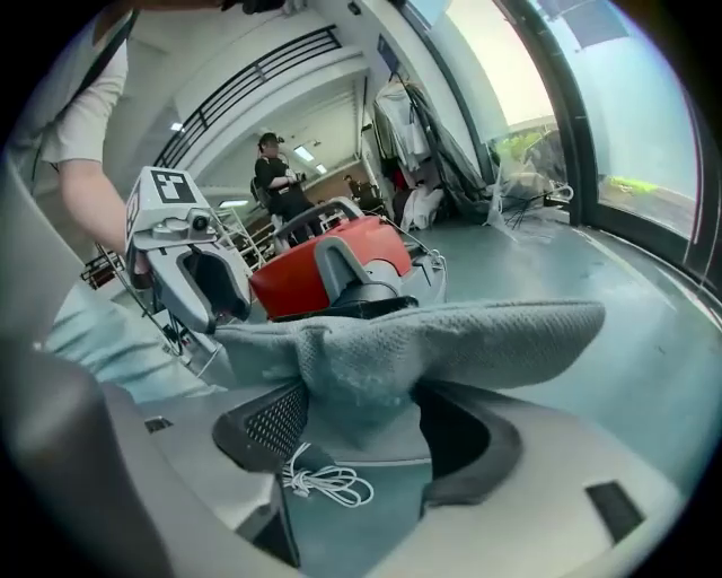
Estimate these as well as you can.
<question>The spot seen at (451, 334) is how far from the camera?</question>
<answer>0.081 m</answer>
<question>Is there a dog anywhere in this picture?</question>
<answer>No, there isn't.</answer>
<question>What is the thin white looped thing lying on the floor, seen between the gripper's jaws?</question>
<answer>A coiled cord</answer>
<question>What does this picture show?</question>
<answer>A gripper holds a piece of grey fabric in front of a red and grey object, while a person holds another gripper on the left and others are in the background of a large room with big windows.</answer>
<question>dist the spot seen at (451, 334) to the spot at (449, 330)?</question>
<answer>0.003 m</answer>
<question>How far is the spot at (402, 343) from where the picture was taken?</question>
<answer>0.085 m</answer>
